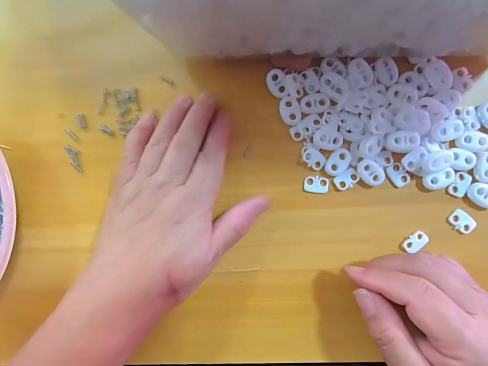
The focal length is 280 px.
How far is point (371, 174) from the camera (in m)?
0.205
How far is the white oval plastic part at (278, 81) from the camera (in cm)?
21.0
